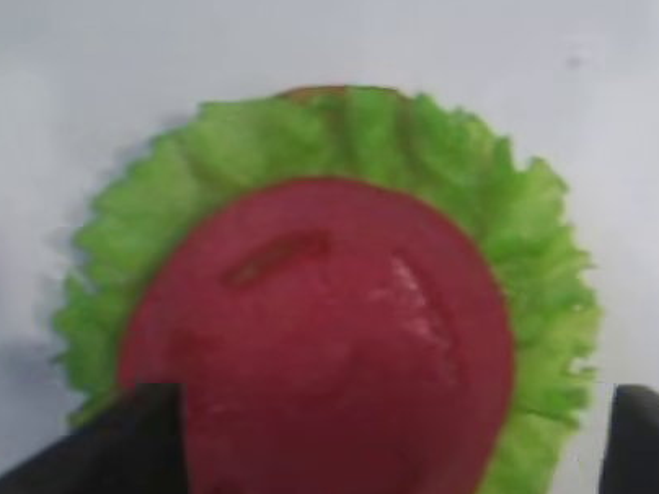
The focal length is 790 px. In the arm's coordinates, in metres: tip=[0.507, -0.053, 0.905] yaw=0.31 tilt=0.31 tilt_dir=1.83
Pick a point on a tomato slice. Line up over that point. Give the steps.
Tomato slice: at (318, 370)
Spot straight below the gripper: (394, 402)
Error right in the picture ~ -0.015 m
Error up in the picture ~ 0.007 m
Picture right, in the arm's axes = (cos(yaw), sin(yaw)) = (cos(0.31), sin(0.31)) = (0.952, 0.305)
Picture up, in the arm's axes = (-sin(yaw), cos(yaw)) = (-0.305, 0.952)
Move = error right * picture right + error up * picture up = -0.015 * (0.952, 0.305) + 0.007 * (-0.305, 0.952) = (-0.016, 0.002) m
Target = tip + move = (0.507, -0.053) + (-0.016, 0.002) = (0.491, -0.051) m
Length of the move = sqrt((-0.016)**2 + 0.002**2) = 0.016 m
Lined up before the move (within 0.02 m)? 0.016 < 0.02, so yes
